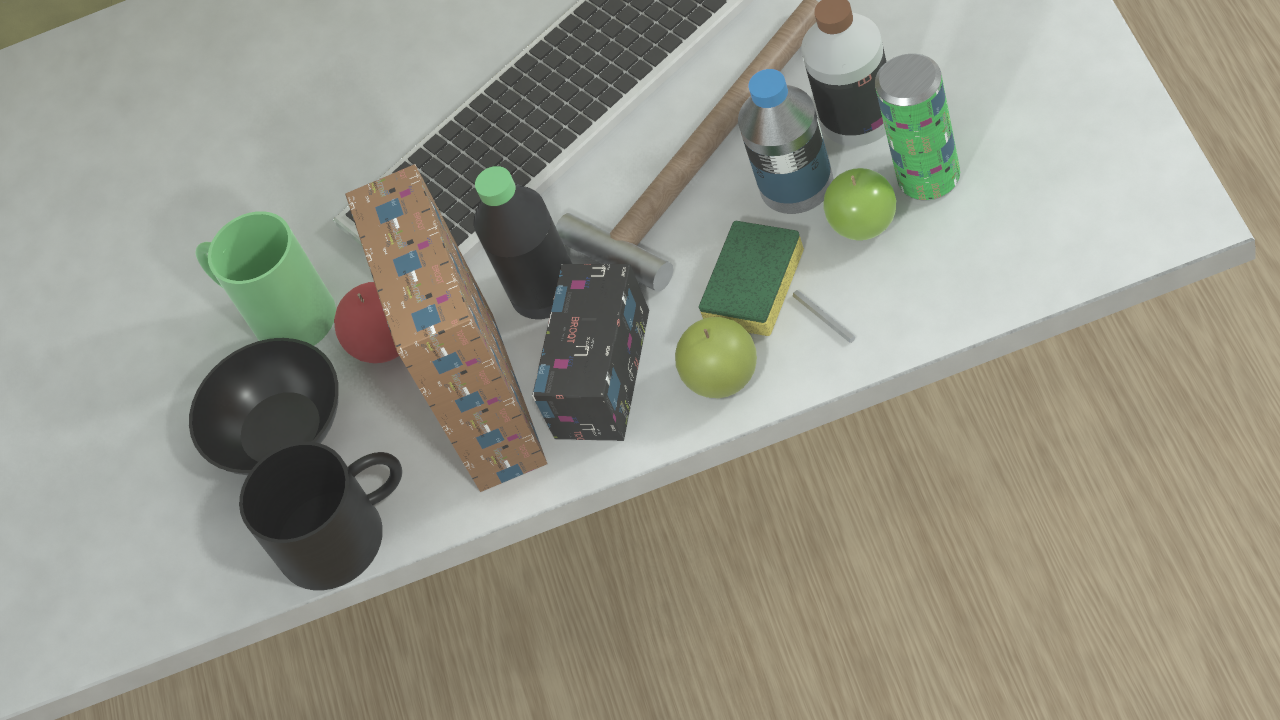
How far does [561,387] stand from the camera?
5.866ft

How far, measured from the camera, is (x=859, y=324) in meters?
1.84

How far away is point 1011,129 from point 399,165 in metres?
0.54

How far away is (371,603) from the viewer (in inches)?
106.87

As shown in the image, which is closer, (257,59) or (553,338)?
(553,338)

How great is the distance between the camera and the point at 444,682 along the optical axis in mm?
2632

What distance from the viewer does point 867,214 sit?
1.84 m

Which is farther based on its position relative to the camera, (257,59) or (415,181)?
(257,59)

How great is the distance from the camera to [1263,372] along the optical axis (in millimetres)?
2599

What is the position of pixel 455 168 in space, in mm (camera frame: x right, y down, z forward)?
(-164, -170, 2009)

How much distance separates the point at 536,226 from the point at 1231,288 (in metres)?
1.15

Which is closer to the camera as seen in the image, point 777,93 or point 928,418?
point 777,93

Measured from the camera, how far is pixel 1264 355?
2.61 meters

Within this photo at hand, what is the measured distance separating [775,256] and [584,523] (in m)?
0.91

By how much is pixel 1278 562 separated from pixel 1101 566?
0.622ft

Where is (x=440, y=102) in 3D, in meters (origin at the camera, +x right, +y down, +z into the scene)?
(-0.183, -0.237, 2.079)

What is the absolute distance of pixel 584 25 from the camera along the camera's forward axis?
2.07 metres
